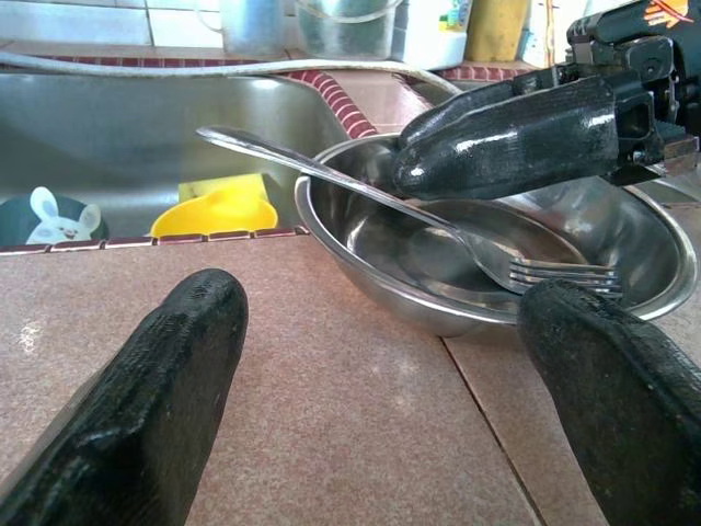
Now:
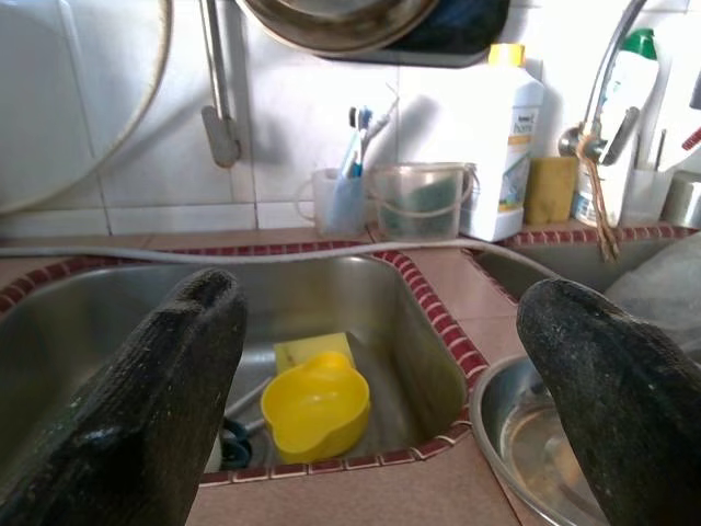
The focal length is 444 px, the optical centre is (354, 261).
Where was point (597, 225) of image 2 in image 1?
[544, 63]
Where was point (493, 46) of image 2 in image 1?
out of view
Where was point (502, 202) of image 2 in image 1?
[443, 18]
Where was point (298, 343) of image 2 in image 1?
[206, 183]
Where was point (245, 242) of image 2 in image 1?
[134, 55]
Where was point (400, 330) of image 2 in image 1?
hidden
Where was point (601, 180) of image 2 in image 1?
[555, 8]
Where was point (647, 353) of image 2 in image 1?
on the gripper
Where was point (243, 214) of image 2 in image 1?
[132, 23]
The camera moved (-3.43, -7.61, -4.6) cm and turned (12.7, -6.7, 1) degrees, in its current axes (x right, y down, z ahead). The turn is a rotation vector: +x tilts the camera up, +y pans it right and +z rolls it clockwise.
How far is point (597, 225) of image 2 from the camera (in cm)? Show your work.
Match in image 1: (544, 63)
Lens distortion: small
Corrected for the turn = (544, 63) rotated by (-12.7, 6.7, -1) degrees = (590, 161)
Parallax in y = 161 - 225 = -64 px
Pixels from centre = 161 - 261 = -100 px
Depth = (focal length · move down - pixels from centre · move ahead) / parallax = (444 · (-7.61) - (-100) · (-4.6)) / (-64) = (-3378.84 - 460) / (-64) = -3838.84 / (-64) = 60.0 cm
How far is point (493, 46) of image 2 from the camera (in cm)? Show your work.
Match in image 1: out of view, so can't triangulate
Depth ≈ 50.3 cm
